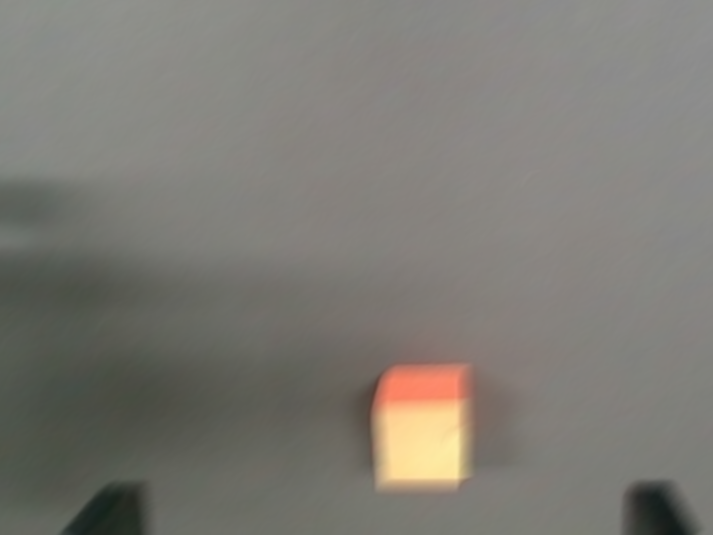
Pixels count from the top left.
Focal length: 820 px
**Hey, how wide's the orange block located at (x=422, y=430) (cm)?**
approx. 6.2 cm

